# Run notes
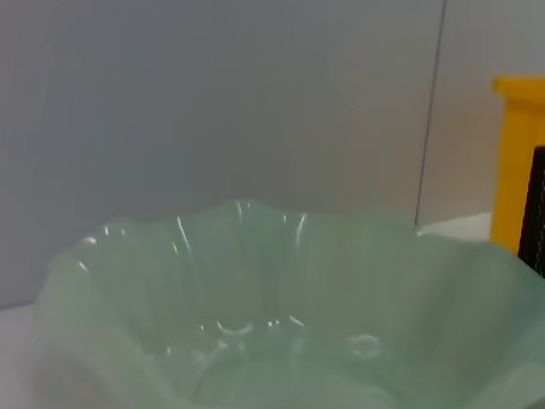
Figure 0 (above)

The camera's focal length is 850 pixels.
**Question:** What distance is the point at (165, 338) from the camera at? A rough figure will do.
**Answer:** Around 16 inches.

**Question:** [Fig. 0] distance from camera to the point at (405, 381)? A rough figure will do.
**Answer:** Around 15 inches.

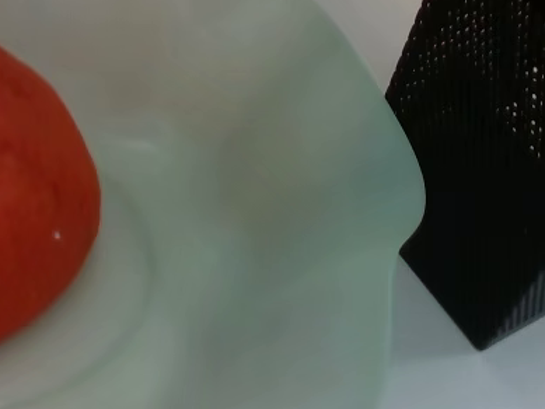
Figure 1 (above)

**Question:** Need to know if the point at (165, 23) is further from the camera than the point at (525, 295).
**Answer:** Yep.

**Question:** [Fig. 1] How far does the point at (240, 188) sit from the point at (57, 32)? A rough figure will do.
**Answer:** Around 3 inches.

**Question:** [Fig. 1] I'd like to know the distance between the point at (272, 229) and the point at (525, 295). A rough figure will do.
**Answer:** Around 3 inches.

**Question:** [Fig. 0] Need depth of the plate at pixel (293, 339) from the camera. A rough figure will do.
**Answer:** Around 17 inches.

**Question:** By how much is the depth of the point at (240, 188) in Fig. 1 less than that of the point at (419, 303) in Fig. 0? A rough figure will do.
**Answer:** 6 inches.

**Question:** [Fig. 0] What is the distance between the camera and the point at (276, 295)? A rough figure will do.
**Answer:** Around 17 inches.

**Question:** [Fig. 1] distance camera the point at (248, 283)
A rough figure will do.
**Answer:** Around 10 inches.

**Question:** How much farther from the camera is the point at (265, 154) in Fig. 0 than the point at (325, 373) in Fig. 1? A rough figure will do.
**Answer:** 13 inches.

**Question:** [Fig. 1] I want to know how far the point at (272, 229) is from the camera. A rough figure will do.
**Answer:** Around 10 inches.

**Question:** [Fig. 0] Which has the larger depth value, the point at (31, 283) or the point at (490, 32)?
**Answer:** The point at (490, 32).

